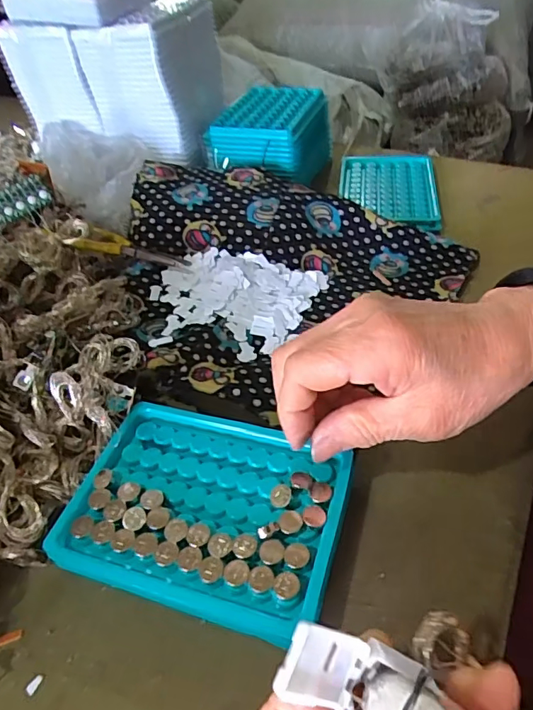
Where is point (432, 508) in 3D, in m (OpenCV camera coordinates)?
(0.089, 0.082, 0.267)

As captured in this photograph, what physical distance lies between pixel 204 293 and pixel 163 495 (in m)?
0.185

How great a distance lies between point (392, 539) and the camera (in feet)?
0.843

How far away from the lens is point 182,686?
0.218 metres

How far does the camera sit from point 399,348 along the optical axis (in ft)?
0.668

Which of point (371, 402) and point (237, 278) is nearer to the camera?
point (371, 402)

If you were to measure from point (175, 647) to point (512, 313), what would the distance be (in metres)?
0.214

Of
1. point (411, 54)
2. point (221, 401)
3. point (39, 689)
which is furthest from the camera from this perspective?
point (411, 54)

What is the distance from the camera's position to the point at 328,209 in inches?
17.18

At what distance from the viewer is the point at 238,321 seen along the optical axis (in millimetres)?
373

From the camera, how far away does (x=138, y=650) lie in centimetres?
23.0

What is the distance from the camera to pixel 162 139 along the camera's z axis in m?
0.501

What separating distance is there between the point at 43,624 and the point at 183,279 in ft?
0.855

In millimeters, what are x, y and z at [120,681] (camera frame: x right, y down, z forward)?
(-63, 142, 222)

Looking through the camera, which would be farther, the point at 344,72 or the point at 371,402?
the point at 344,72

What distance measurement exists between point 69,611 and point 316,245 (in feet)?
1.024

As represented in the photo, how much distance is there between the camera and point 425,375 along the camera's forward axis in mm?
208

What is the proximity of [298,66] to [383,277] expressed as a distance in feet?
5.807

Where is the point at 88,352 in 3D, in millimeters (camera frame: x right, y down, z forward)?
(-115, -2, 329)

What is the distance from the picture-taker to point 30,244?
38.8 centimetres

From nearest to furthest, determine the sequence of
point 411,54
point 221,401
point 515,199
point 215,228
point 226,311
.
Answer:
point 221,401 → point 226,311 → point 215,228 → point 515,199 → point 411,54

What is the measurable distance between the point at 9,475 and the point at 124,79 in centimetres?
37.9
